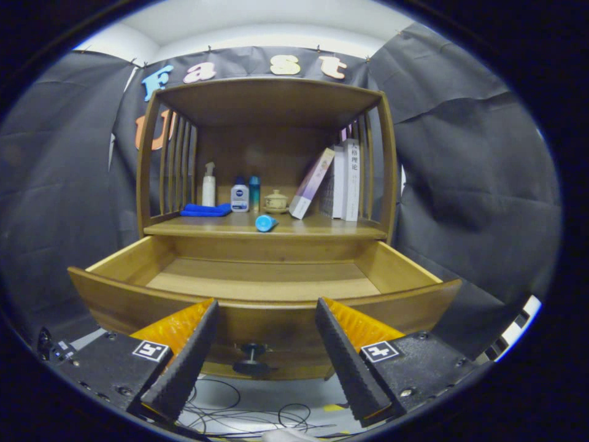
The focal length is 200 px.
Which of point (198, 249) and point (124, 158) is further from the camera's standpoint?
point (124, 158)

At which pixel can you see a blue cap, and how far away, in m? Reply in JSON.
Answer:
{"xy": [239, 182], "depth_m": 0.648}

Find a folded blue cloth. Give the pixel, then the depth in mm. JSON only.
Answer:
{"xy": [205, 210], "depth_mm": 539}

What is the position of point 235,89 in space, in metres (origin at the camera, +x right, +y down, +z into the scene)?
(-0.130, -0.369, 0.359)

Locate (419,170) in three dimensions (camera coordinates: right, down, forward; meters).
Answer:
(0.646, -0.290, 0.826)

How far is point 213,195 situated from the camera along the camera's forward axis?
64.4 centimetres

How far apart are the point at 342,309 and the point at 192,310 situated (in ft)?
0.340

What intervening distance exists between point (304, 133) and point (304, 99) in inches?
9.95

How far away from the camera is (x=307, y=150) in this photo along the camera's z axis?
27.36 inches

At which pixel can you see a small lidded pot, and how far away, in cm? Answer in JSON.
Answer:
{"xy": [276, 201], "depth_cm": 63.4}

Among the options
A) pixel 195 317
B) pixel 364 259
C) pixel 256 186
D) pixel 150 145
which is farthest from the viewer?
pixel 256 186

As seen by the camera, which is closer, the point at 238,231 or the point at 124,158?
the point at 238,231

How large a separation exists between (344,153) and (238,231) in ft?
1.322

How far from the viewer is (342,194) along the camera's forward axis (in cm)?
56.8

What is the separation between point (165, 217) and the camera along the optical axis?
439 mm

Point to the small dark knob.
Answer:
(252,358)

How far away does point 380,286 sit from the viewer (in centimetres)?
36.0

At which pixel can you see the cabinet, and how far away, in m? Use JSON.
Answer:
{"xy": [267, 159], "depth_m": 0.684}

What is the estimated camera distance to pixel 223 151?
2.153 ft

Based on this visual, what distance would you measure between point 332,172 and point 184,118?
50.8cm

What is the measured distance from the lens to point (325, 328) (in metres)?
0.113

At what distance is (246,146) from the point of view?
66.5 cm

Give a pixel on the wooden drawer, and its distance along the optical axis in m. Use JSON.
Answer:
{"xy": [267, 279], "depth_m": 0.406}
